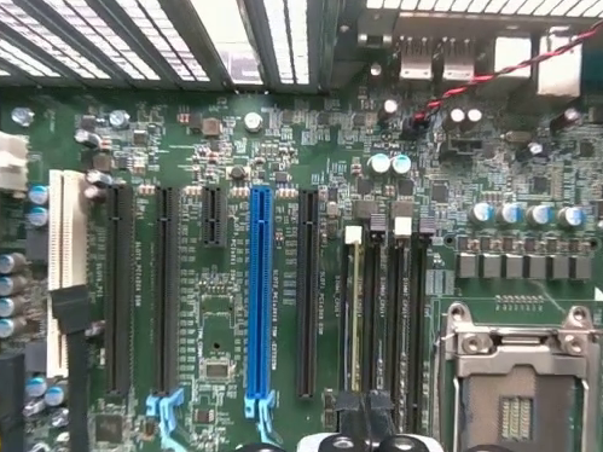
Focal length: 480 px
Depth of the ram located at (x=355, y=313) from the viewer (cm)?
Roughly 20.7 centimeters.
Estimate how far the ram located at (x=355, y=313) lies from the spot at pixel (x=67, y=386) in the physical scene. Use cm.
Looks like 12.8 centimeters.
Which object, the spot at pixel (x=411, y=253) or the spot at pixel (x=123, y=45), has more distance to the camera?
That would be the spot at pixel (x=411, y=253).
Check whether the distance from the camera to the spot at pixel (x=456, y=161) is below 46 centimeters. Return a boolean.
true
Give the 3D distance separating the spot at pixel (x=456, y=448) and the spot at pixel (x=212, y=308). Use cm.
Roughly 12.5 centimeters.
